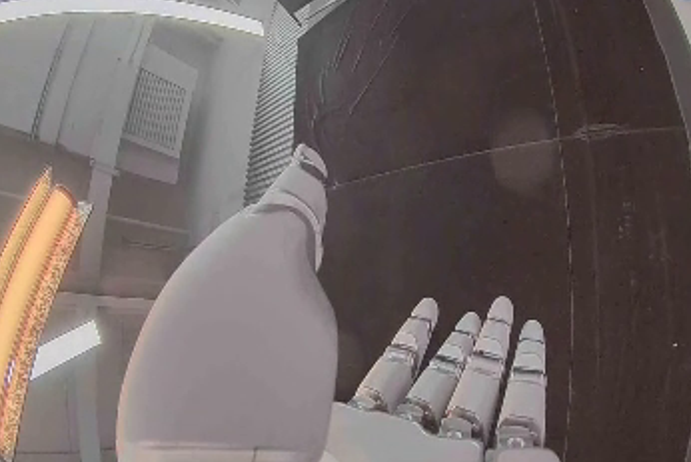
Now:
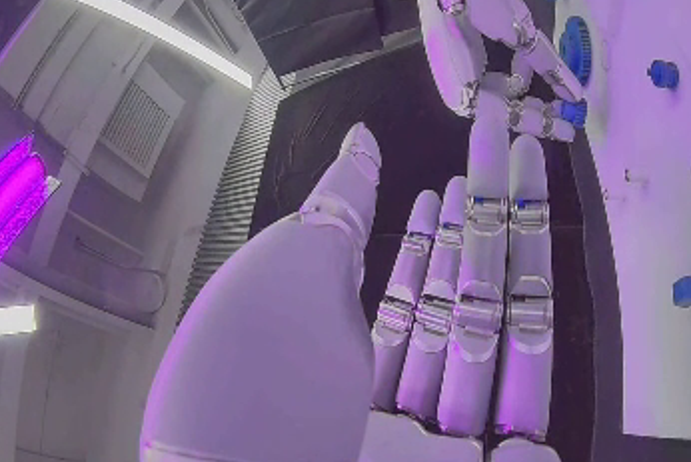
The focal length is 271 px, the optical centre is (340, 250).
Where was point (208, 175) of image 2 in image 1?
[238, 134]
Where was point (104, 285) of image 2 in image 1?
[157, 274]
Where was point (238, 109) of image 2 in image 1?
[255, 60]
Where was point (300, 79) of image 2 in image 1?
[316, 9]
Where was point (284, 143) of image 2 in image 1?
[313, 80]
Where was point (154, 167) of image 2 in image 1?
[182, 144]
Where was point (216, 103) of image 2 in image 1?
[231, 60]
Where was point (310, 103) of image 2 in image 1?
[333, 31]
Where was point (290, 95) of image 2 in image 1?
[308, 29]
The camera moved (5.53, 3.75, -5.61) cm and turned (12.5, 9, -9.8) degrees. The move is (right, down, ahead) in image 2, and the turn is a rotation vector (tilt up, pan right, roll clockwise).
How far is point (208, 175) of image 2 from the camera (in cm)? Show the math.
In image 1: (238, 134)
Lens distortion: too large to triangulate
Depth by eye ≈ 199.2 cm
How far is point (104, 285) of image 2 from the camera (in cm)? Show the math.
In image 1: (157, 274)
Lens distortion: too large to triangulate
Depth by eye ≈ 150.5 cm
